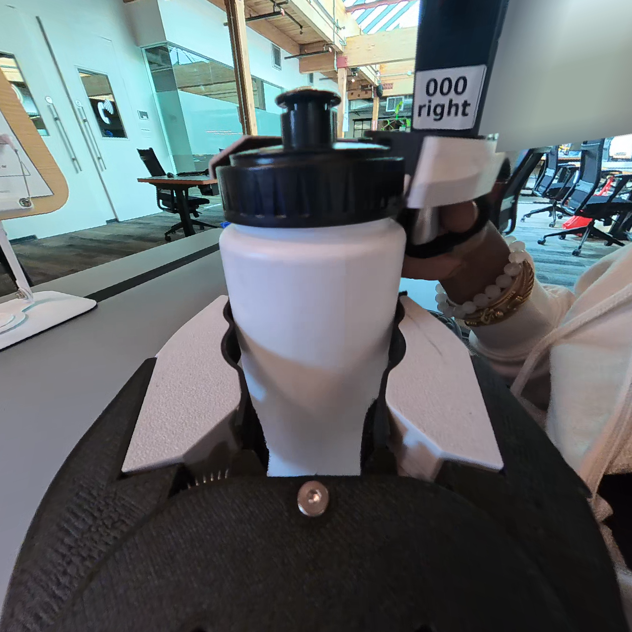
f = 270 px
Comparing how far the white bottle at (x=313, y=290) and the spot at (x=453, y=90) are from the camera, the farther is the spot at (x=453, y=90).
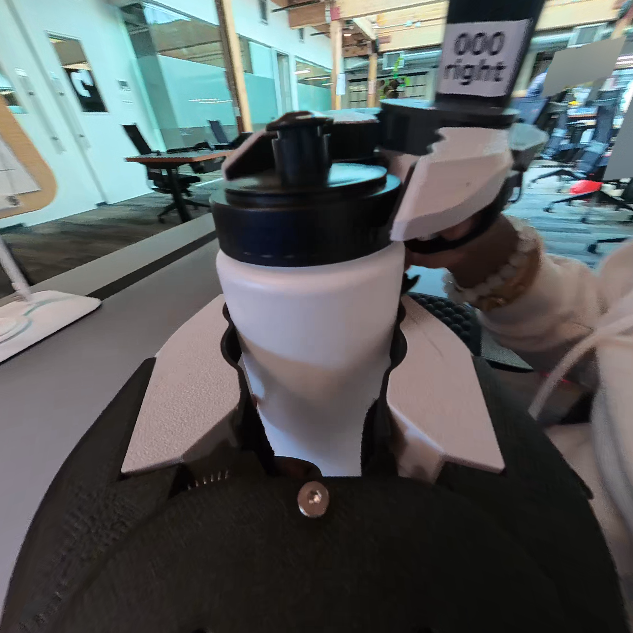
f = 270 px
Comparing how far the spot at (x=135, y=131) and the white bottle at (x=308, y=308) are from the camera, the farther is the spot at (x=135, y=131).
